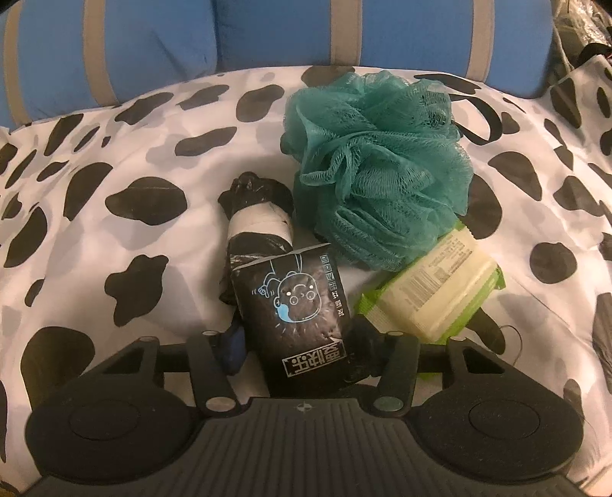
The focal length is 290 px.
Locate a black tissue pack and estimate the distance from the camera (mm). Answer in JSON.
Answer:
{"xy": [301, 310], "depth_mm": 125}

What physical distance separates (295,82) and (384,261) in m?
0.30

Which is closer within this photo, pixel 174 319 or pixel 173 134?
pixel 174 319

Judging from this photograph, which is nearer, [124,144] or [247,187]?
[247,187]

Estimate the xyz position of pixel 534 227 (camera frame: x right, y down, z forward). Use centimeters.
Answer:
(19.7, -2.4, 18.5)

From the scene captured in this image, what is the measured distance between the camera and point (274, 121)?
28.8cm

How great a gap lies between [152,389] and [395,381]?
65 millimetres

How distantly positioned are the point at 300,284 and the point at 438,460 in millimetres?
94

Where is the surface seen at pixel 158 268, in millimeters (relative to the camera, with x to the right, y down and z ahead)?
(-104, 9, 185)

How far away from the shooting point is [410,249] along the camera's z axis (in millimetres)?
147

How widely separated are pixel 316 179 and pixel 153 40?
0.38m

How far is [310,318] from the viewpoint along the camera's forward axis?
12.5 centimetres

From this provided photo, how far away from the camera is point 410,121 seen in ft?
0.37

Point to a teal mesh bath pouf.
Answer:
(378, 168)

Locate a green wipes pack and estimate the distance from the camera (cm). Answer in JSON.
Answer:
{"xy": [432, 290], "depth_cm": 15.0}

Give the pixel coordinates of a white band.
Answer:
(256,229)

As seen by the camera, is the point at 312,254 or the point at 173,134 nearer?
the point at 312,254

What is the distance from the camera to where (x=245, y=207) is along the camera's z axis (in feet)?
0.59

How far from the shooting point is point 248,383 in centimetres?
14.4

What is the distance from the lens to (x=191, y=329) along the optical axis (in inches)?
6.37

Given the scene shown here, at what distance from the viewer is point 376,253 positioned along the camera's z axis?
153 millimetres
